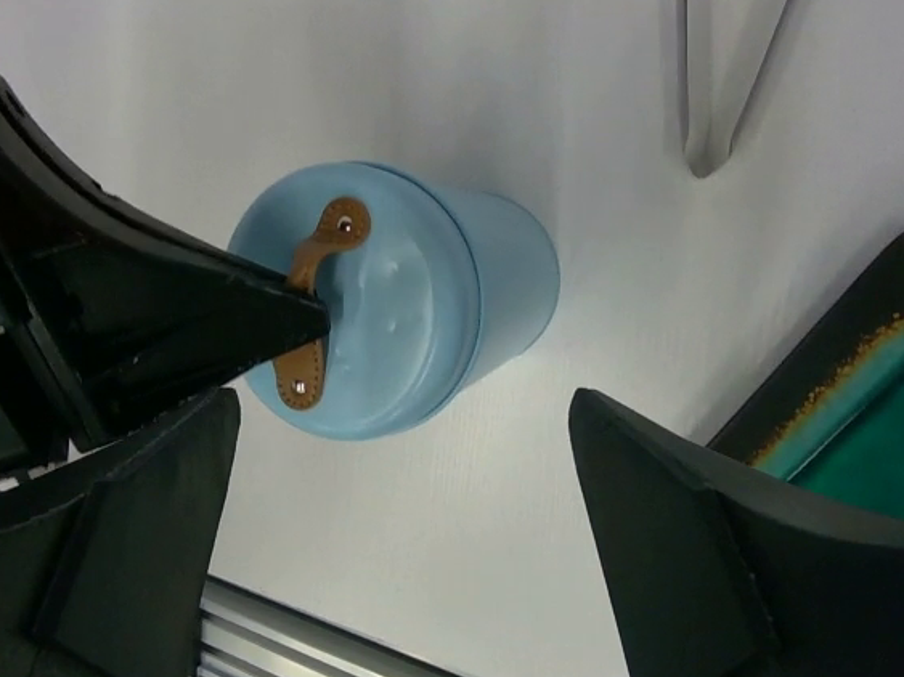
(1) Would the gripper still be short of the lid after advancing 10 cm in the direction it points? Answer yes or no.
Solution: No
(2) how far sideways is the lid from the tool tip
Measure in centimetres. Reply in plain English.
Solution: About 0.1 cm to the left, I think.
